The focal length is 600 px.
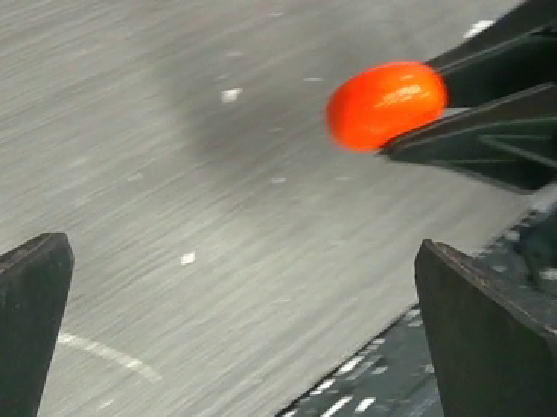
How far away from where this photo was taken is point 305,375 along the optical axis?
0.391m

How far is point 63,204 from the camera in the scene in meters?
0.324

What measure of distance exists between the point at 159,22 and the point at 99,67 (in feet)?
0.159

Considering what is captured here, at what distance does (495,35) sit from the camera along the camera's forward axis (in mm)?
251

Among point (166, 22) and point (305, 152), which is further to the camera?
point (305, 152)

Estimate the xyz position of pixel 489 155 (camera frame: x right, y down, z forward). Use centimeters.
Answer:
(9.4, -2.4, 27.0)

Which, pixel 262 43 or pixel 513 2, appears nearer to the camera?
pixel 262 43

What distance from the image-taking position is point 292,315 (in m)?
0.390

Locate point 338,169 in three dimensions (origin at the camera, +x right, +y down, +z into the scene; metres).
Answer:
(0.041, -0.027, 0.413)

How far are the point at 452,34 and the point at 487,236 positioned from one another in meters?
0.162

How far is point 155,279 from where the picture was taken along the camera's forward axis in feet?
1.141

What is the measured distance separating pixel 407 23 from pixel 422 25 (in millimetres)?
15

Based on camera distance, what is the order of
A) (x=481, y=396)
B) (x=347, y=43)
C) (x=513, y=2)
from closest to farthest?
(x=481, y=396), (x=347, y=43), (x=513, y=2)

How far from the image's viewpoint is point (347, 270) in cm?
41.2

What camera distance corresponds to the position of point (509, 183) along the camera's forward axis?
0.913 ft

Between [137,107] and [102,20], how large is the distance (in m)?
0.055

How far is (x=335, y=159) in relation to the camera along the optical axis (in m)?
0.413

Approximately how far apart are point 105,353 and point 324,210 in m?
0.168

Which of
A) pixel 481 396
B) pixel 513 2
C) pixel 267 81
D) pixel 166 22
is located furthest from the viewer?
pixel 513 2

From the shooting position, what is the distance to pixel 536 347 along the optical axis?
9.1cm

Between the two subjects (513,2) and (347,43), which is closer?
(347,43)

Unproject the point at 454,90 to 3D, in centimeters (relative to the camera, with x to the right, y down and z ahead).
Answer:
(7.9, -5.4, 27.1)

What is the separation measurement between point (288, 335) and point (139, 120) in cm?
16.5
